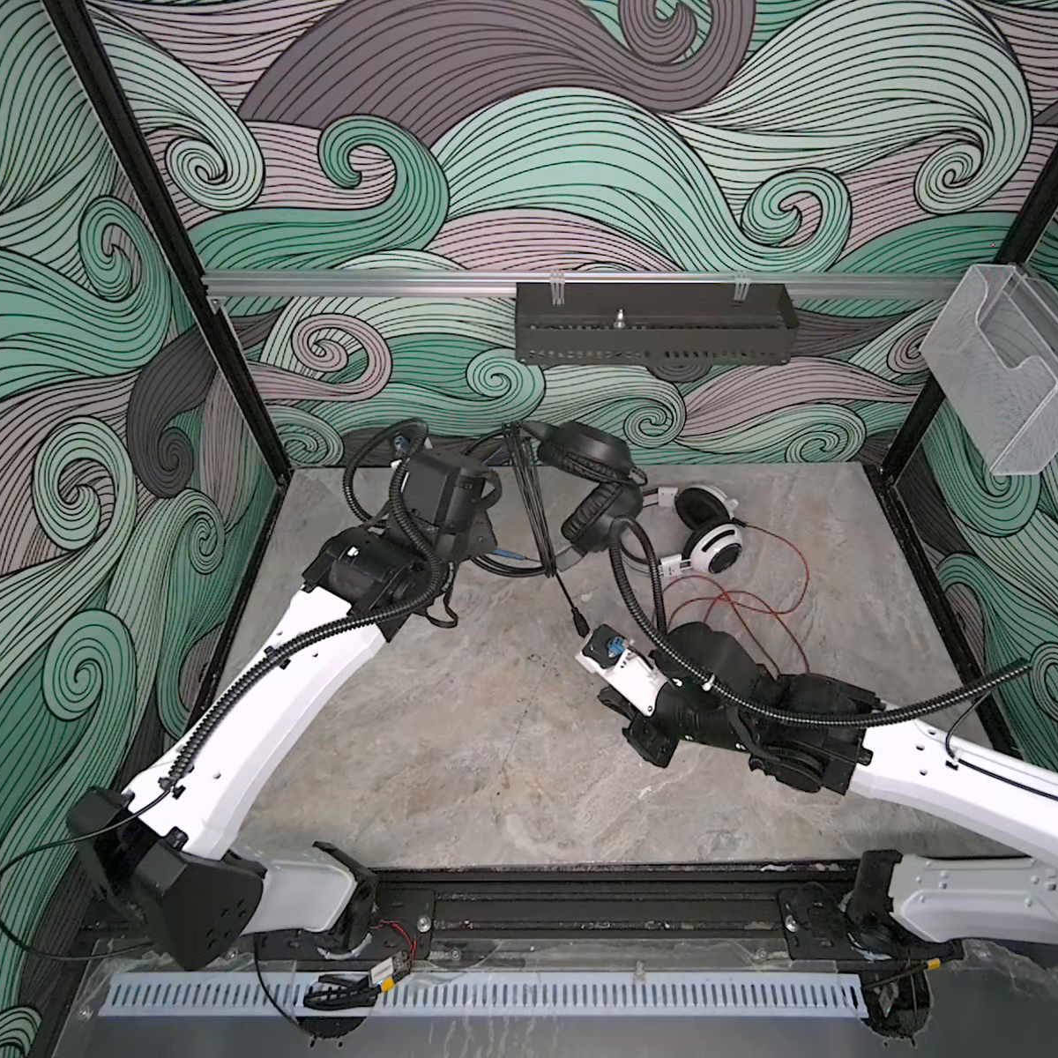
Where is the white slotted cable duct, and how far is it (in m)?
(195, 999), 0.702 m
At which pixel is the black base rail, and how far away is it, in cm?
(822, 902), 76.2 cm
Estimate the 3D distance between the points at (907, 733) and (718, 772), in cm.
43.3
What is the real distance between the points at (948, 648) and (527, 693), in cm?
66.1
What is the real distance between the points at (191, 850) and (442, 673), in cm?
58.3
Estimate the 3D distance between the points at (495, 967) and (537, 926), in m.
0.064
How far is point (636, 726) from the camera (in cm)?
61.3
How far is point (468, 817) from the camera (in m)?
0.832
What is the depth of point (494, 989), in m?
0.711
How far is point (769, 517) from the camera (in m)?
1.183
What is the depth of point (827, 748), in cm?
48.5
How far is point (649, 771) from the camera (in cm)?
87.3
